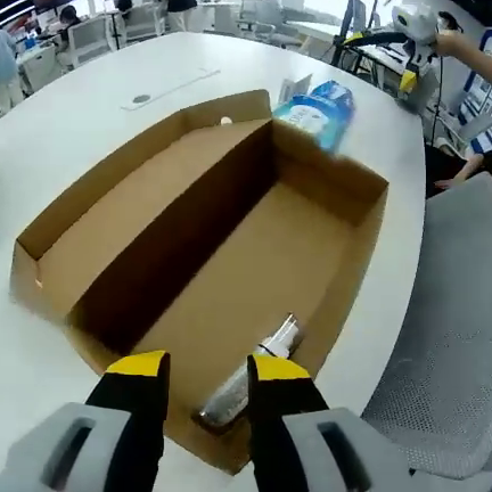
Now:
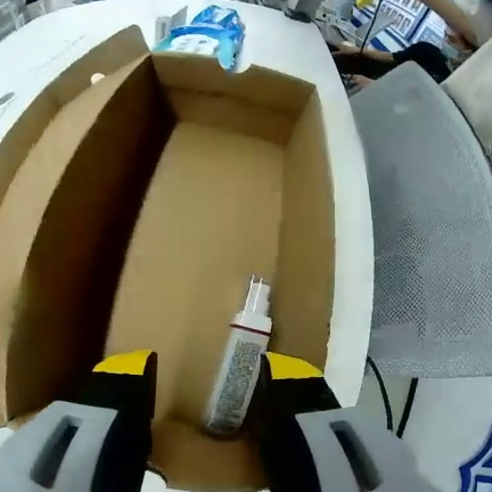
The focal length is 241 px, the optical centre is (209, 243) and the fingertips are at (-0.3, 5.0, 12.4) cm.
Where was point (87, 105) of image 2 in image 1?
[211, 143]
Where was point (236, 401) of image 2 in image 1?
[233, 401]
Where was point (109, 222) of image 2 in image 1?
[198, 240]
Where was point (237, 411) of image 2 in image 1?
[231, 409]
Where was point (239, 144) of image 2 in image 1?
[319, 215]
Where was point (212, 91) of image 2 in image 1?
[310, 165]
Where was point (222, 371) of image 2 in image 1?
[232, 378]
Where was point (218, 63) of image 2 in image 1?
[320, 144]
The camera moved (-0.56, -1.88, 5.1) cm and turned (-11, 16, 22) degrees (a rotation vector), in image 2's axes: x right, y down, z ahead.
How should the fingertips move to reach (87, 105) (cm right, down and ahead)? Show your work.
Match in image 1: (211, 143)
Lens distortion: too large to triangulate
Depth by eye ≈ 15.5 cm
Right of the camera ≈ -10.1 cm
Down from the camera ≈ -11.3 cm
Offset = (right, down, depth) - fingertips = (-10.1, -11.3, 15.5) - (-0.3, 5.0, 12.4) = (-9.8, -16.3, 3.1) cm
Between the fingers? no
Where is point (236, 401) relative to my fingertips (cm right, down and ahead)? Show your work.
Match in image 1: (233, 401)
Lens distortion: large, but it mostly cancels out here
Without the rotation = (233, 401) rotated by (11, -16, -22) degrees = (211, 335)
Disparity in y = 335 - 401 = -66 px
Pixels from centre = 335 - 243 = 92 px
Depth = (focal length * move down - pixels from centre * move ahead) / disparity = (241 * (-1.88) - 92 * 5.1) / (-66) = (-453.08 - 469.2) / (-66) = -922.28 / (-66) = 14.0 cm
Right of the camera ≈ 1.9 cm
Down from the camera ≈ 11.0 cm
Offset = (right, down, depth) - fingertips = (1.9, 11.0, 14.0) - (-0.3, 5.0, 12.4) = (2.2, 6.0, 1.6) cm
Between the fingers? no
